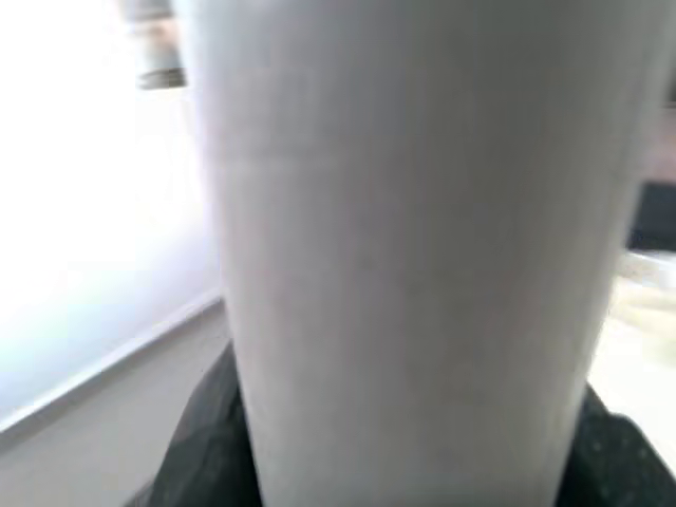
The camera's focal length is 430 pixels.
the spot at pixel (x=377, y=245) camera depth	5.0 cm
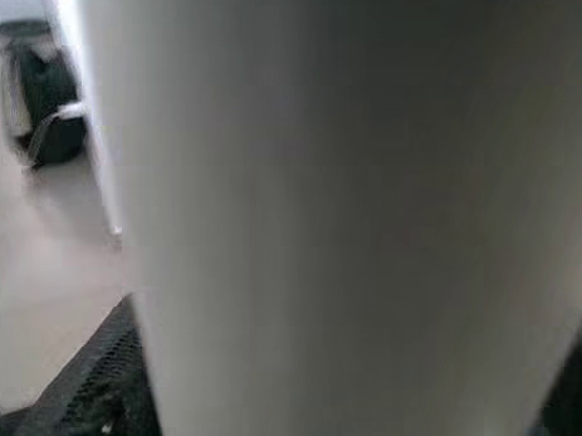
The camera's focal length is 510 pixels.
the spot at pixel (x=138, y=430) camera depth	6.4 cm
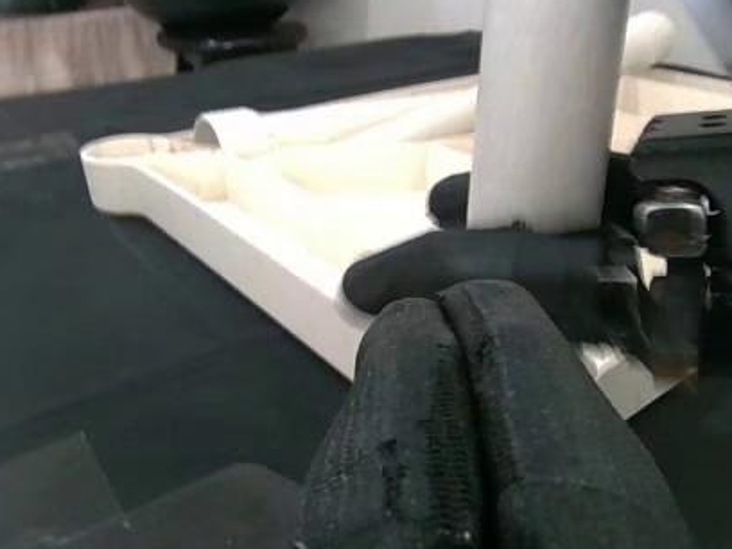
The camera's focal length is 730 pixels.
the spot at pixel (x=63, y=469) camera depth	25.9 cm
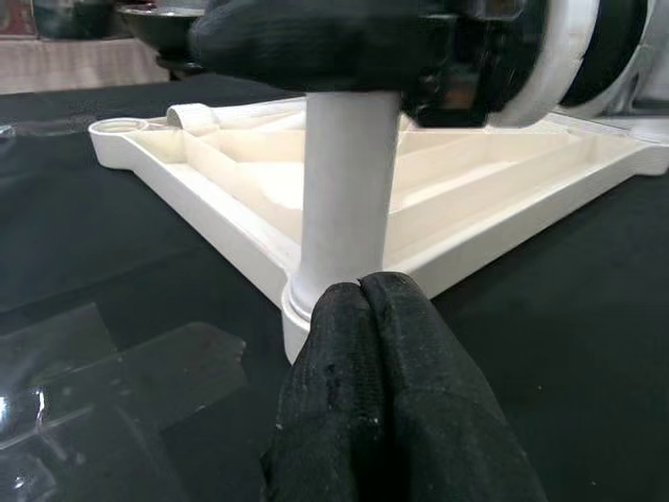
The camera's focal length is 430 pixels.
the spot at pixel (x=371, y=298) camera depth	8.1 cm
